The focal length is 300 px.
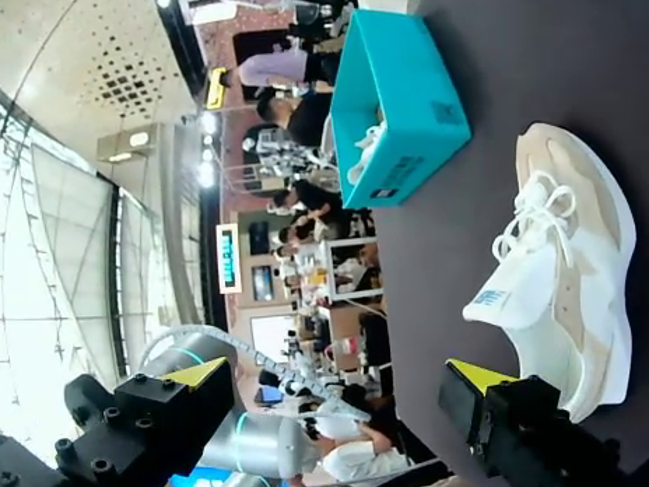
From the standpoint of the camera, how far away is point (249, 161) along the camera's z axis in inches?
251.92

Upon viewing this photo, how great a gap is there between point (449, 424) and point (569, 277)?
19.81 inches

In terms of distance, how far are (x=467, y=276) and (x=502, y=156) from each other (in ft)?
0.69

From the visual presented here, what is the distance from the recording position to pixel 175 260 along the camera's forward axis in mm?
6040

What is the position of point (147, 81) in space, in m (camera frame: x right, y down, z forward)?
(-3.870, -3.546, 4.857)

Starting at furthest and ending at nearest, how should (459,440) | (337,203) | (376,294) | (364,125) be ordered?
1. (337,203)
2. (376,294)
3. (364,125)
4. (459,440)

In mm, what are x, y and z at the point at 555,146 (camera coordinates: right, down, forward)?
(200, -89, 188)

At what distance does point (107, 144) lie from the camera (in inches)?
204.98

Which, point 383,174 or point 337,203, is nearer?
point 383,174

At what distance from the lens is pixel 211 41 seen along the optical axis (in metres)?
4.73

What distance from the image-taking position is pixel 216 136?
20.223 feet

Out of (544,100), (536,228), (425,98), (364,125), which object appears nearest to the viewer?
(536,228)

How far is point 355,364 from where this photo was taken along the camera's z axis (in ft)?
8.91

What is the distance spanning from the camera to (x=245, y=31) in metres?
4.60

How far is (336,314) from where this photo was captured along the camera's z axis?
2.77 meters

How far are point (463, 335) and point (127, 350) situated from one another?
22.412 ft

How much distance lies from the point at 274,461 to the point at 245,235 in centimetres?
651.5

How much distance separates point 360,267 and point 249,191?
172.87 inches

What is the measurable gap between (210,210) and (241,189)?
916mm

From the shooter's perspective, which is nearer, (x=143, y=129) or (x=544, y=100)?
(x=544, y=100)

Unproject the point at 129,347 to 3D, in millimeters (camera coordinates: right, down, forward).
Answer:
(-4306, 2204, 5126)

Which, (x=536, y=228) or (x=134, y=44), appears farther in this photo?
(x=134, y=44)

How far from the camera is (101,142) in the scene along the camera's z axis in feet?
16.90
